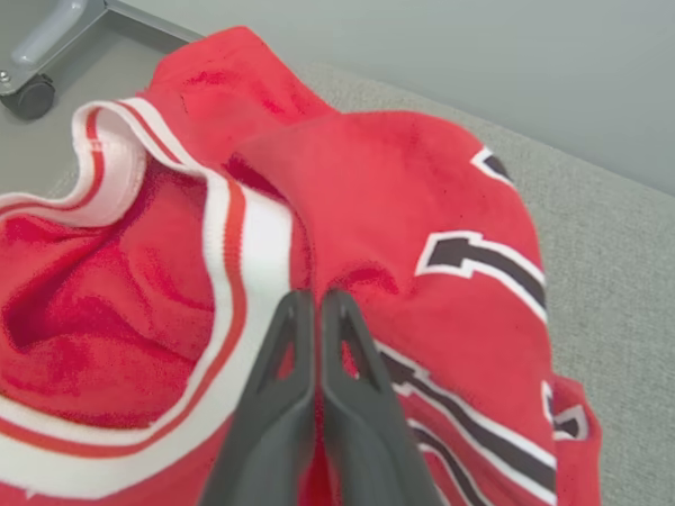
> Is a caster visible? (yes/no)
Yes.
